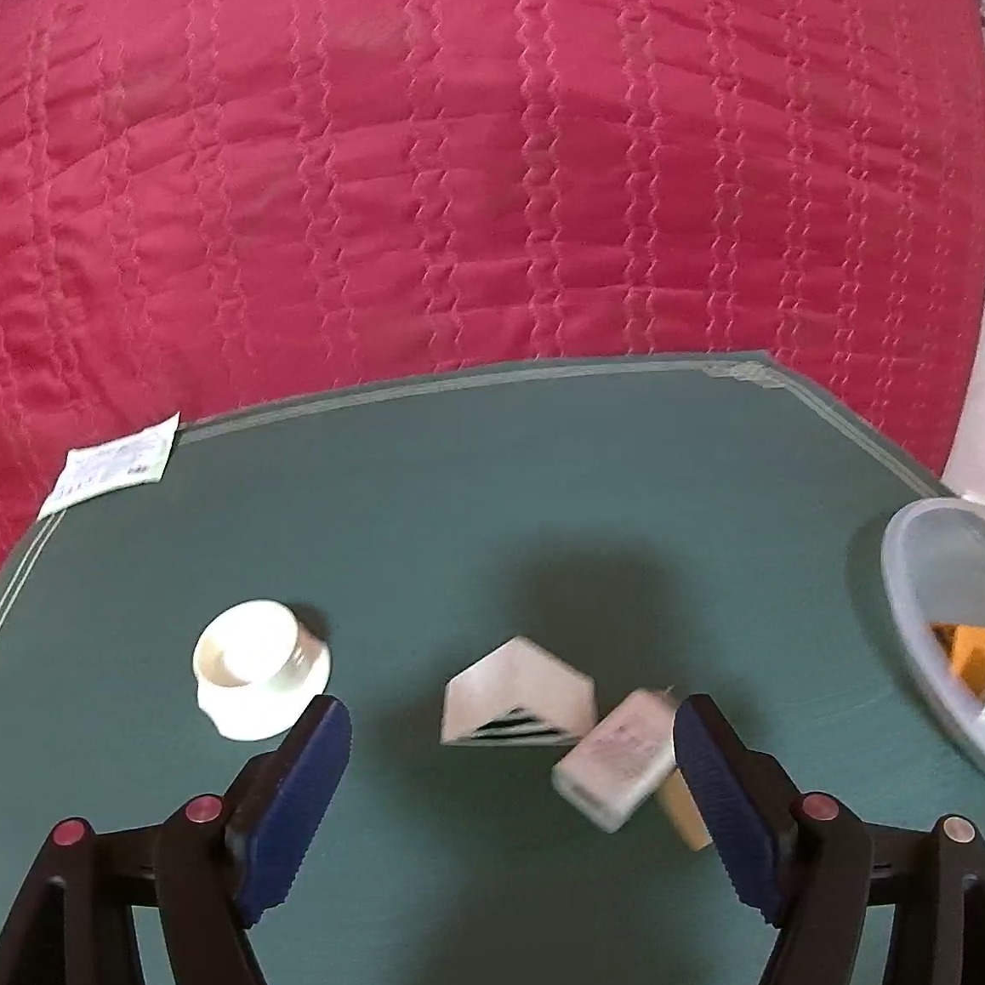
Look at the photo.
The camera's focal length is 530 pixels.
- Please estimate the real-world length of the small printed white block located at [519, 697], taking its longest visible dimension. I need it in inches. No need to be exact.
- 2 in, roughly.
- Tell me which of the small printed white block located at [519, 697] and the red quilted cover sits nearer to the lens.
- Closer: the small printed white block
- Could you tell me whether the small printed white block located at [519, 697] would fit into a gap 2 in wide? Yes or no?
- yes
